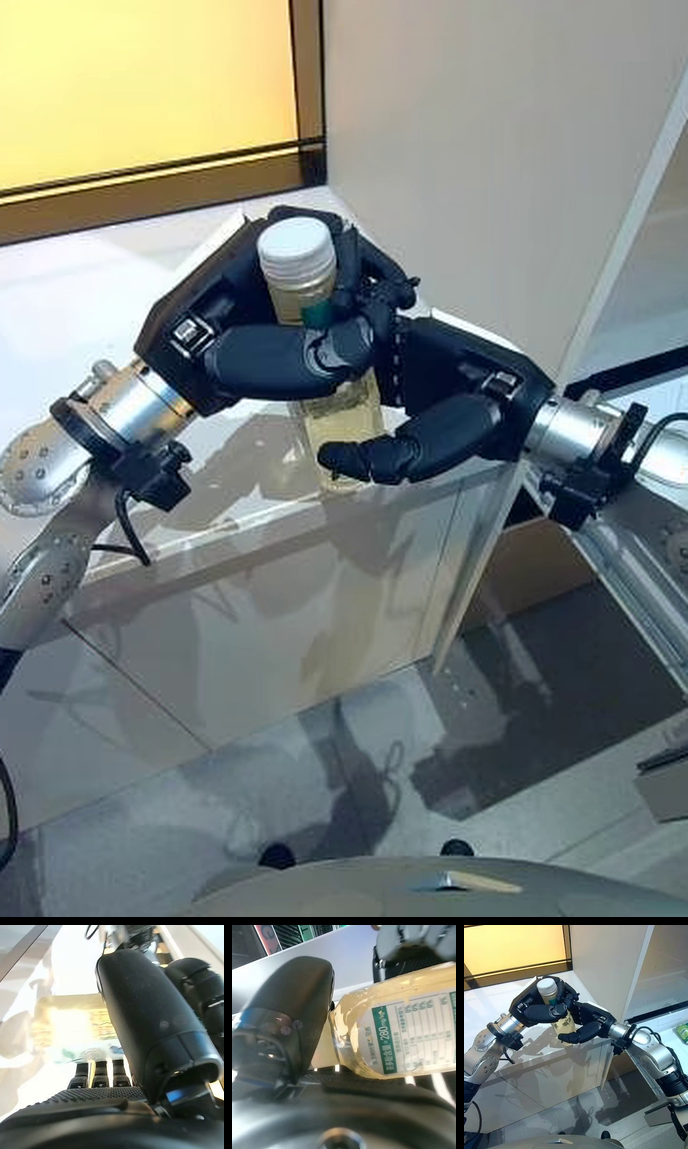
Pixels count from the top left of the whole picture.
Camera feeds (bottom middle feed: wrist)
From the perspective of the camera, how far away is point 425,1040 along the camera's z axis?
3.14 inches

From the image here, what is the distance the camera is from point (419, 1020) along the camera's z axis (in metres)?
0.08

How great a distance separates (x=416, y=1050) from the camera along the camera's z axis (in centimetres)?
8.0

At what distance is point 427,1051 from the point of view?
81 millimetres
